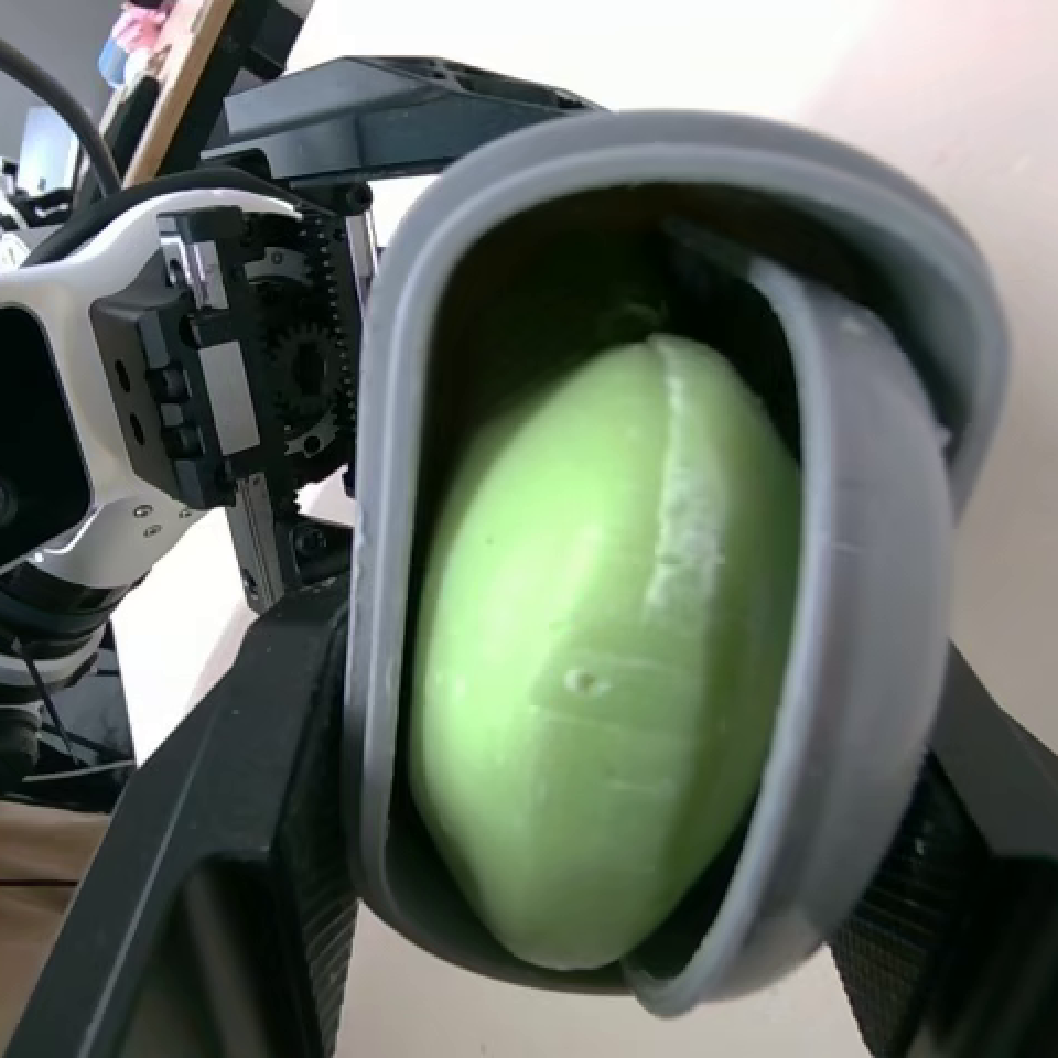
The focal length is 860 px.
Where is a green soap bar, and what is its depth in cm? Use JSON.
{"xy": [602, 633], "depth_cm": 5.4}
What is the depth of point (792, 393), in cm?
6.1
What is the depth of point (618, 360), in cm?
6.2
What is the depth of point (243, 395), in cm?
14.4
